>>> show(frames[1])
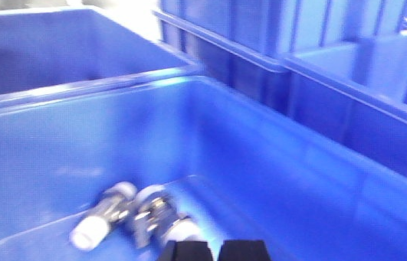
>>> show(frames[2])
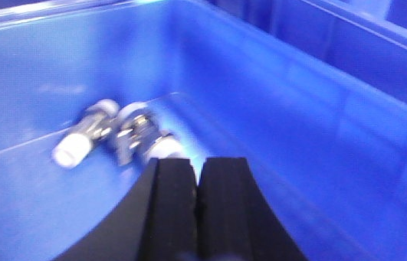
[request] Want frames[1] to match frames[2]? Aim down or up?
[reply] Down.
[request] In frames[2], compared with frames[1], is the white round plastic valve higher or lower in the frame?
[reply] Higher.
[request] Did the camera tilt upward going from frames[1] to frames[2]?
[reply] No.
